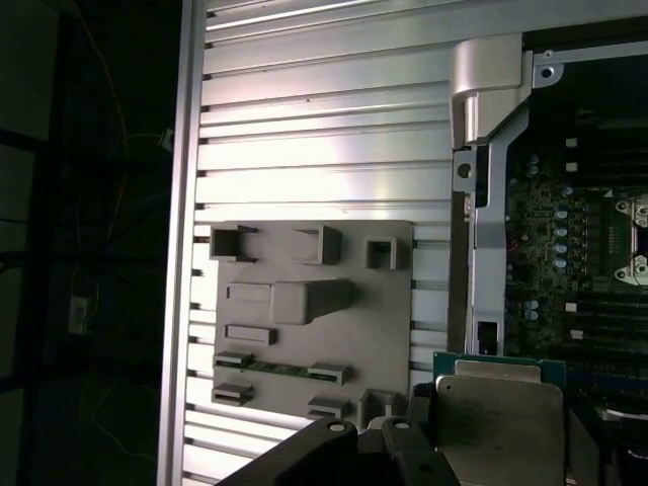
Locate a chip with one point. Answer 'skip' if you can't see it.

(501, 410)

